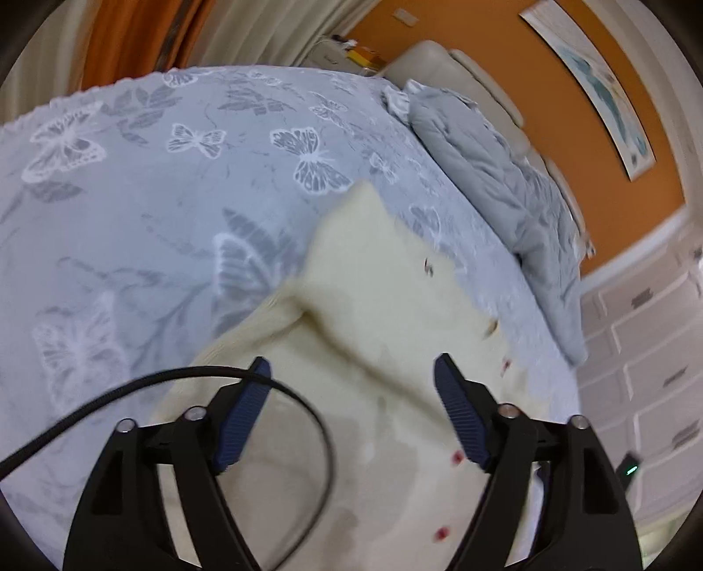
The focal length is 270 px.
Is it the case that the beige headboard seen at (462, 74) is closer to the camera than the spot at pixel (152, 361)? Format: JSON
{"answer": false}
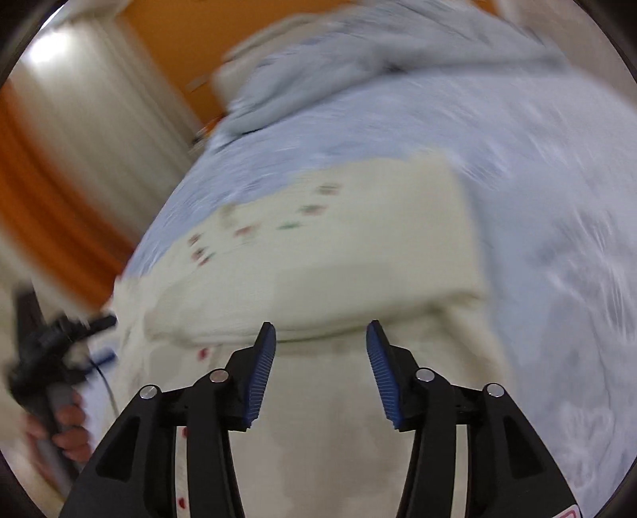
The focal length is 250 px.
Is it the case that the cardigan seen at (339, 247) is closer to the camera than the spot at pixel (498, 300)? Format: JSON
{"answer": false}
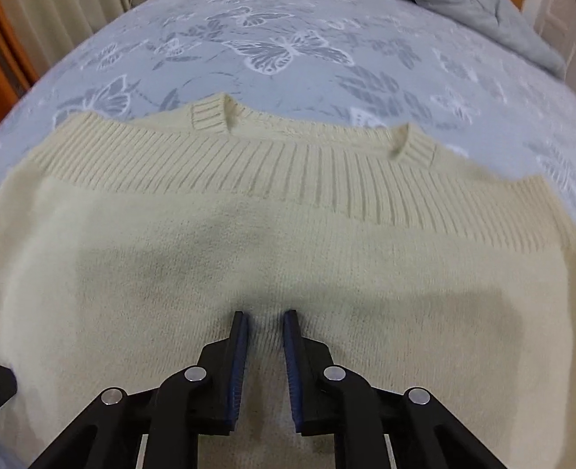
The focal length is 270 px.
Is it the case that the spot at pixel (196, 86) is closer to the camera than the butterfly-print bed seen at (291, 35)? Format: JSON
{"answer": true}
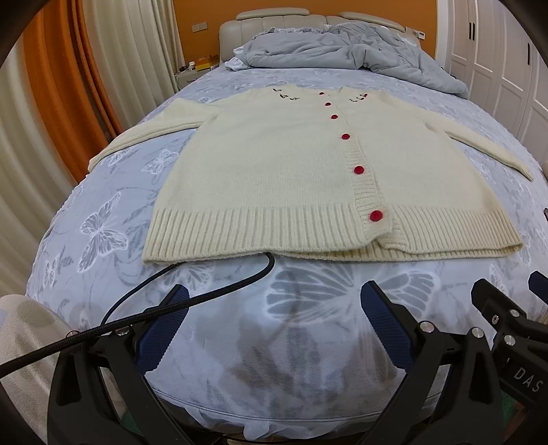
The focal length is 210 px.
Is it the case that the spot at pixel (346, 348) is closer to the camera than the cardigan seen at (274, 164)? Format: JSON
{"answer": true}
